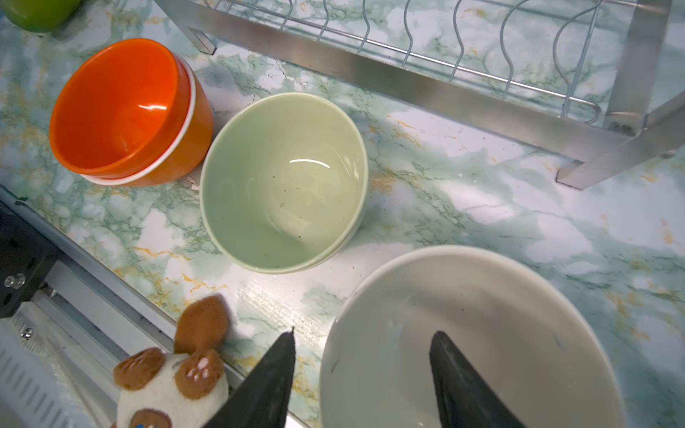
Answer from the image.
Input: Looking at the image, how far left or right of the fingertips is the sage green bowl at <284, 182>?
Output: Left: 6.4 cm
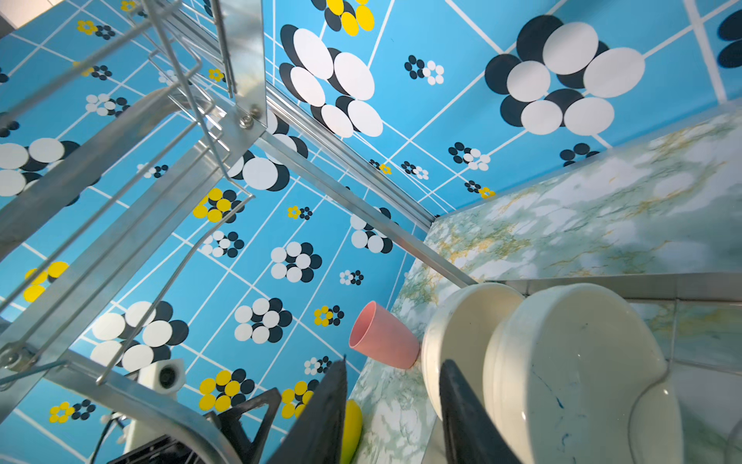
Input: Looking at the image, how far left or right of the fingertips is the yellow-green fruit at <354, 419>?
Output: Left: 5.6 cm
